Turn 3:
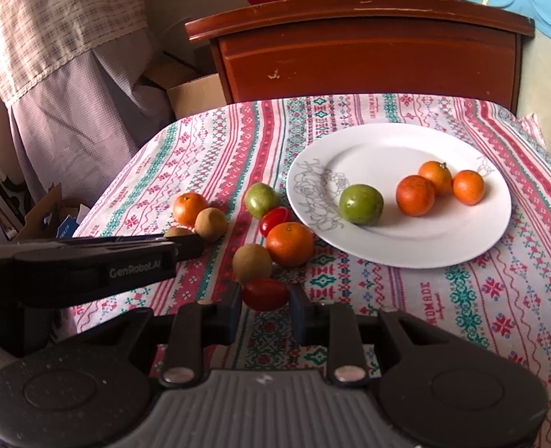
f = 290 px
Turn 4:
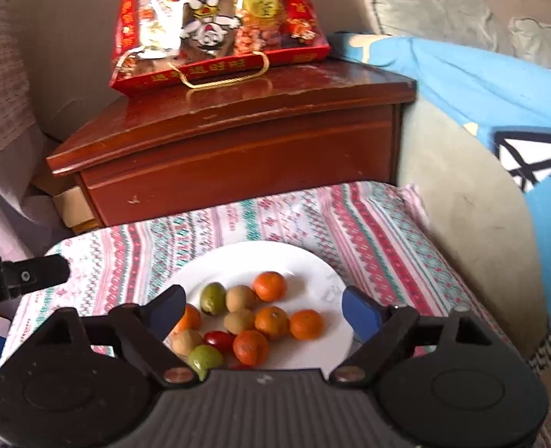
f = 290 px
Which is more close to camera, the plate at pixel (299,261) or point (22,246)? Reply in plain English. The plate at pixel (299,261) is nearer.
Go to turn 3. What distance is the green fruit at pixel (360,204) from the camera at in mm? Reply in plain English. It's roughly 202 mm from the lens.
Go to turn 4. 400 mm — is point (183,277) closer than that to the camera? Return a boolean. True
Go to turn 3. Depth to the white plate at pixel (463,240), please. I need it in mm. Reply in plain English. About 178 mm from the camera.
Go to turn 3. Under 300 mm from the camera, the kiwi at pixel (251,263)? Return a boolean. True
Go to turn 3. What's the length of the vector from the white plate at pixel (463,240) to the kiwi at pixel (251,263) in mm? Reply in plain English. Just about 151 mm.
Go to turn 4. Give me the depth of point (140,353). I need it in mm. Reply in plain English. Depth: 61 mm.
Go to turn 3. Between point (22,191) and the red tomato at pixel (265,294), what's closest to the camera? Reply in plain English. The red tomato at pixel (265,294) is closest.
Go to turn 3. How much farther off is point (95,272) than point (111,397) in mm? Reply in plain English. Just about 57 mm.
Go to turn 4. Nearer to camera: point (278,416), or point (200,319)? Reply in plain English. Point (278,416), by the look of it.
